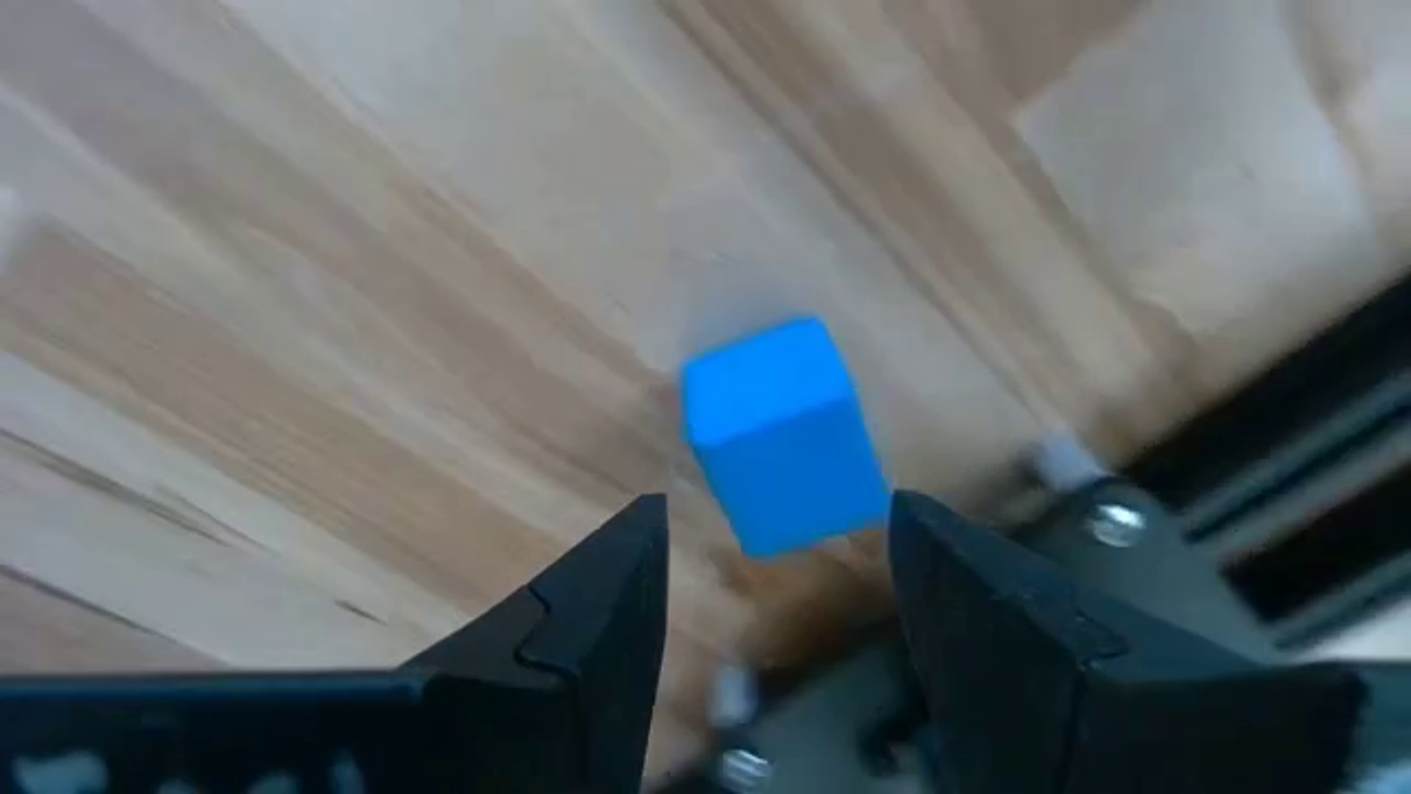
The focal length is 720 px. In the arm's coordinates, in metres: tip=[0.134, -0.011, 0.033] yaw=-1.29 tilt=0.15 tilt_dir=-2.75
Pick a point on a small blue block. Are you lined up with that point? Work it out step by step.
Small blue block: pixel (777, 431)
Where the gripper would land: (774, 447)
Offset right in the picture: about 0.000 m
Offset up in the picture: about 0.003 m
Picture right, in the arm's axes = (cos(yaw), sin(yaw)) = (cos(-1.29), sin(-1.29)) = (0.277, -0.961)
Picture up, in the arm's axes = (-sin(yaw), cos(yaw)) = (0.961, 0.277)
Move = offset right * picture right + offset up * picture up = 0.000 * (0.277, -0.961) + 0.003 * (0.961, 0.277) = (0.003, 0.001) m
New position = tip + move = (0.134, -0.011) + (0.003, 0.001) = (0.137, -0.010) m
Length of the move = sqrt(0.003^2 + 0.001^2) = 0.003 m
Lined up (within 0.02 m)? 0.003 < 0.02, so yes
